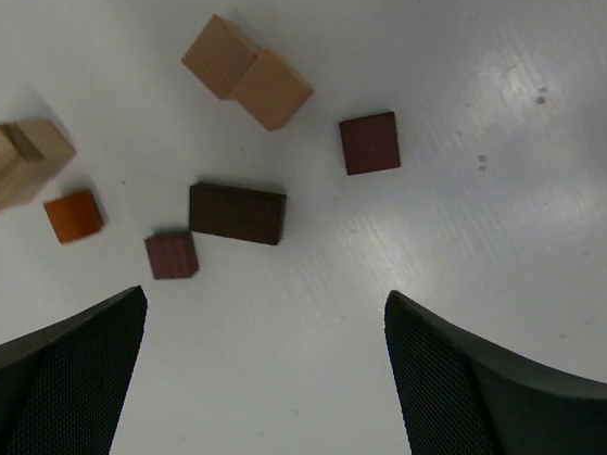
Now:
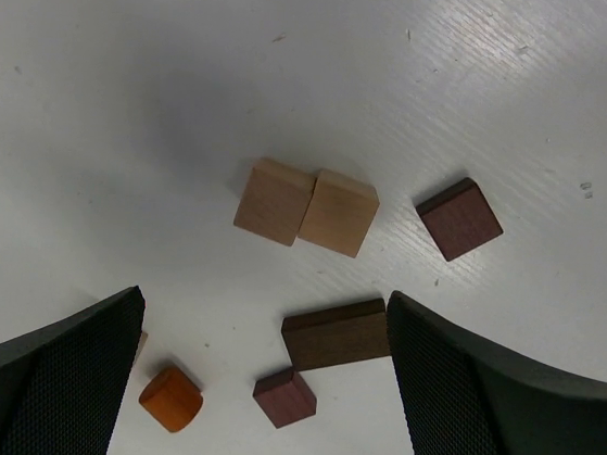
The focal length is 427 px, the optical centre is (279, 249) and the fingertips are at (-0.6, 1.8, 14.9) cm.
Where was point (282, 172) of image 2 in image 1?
[239, 33]
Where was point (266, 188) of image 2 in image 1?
[219, 37]
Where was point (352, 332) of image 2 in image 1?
[247, 209]
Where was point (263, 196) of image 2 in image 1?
[214, 43]
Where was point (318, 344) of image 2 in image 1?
[216, 210]
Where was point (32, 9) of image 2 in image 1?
out of view
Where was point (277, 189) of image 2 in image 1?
[228, 41]
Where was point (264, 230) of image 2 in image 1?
[205, 77]
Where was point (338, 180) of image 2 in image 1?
[280, 58]
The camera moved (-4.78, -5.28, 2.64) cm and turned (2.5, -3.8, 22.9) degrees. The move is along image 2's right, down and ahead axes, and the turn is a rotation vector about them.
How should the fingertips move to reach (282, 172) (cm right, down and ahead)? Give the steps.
Match in image 1: (239, 33)
Lens distortion: small
With the camera's turn undone = (239, 33) rotated by (-2.5, 3.8, -22.9) degrees = (192, 83)
Disparity in x = 192 - 282 = -90 px
Pixels from centre = 192 - 279 = -87 px
Depth = (focal length × move right - pixels from centre × move ahead) / disparity = (427 × (-4.78) - (-87) × 2.64) / (-90) = (-2041.06 - (-229.68)) / (-90) = -1811.38 / (-90) = 20.1 cm
Right of the camera = (x - centre x) × depth / focal length = (282 - 279) × 20.1 / 427 = 0.1 cm
Down from the camera = (y - centre y) × depth / focal length = (172 - 249) × 20.1 / 427 = -3.6 cm
Offset = (right, down, depth) - fingertips = (0.1, -3.6, 20.1) - (-0.6, 1.8, 14.9) = (0.7, -5.4, 5.2) cm
Is that point where the fingertips would close? no
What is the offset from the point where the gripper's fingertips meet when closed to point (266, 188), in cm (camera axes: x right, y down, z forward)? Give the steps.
Match in image 1: (219, 37)
Lens distortion: small
With the camera's turn undone = (219, 37) rotated by (-2.5, 3.8, -22.9) degrees = (176, 95)
Disparity in y = 95 - 188 = -93 px
Pixels from centre = 95 - 249 = -154 px
Depth = (focal length × move down - pixels from centre × move ahead) / disparity = (427 × (-5.28) - (-154) × 2.64) / (-93) = (-2254.56 - (-406.56)) / (-93) = -1848 / (-93) = 19.9 cm
Right of the camera = (x - centre x) × depth / focal length = (266 - 279) × 19.9 / 427 = -0.6 cm
Down from the camera = (y - centre y) × depth / focal length = (188 - 249) × 19.9 / 427 = -2.8 cm
Offset = (right, down, depth) - fingertips = (-0.6, -2.8, 19.9) - (-0.6, 1.8, 14.9) = (0.0, -4.6, 5.0) cm
Is that point where the fingertips would close? no
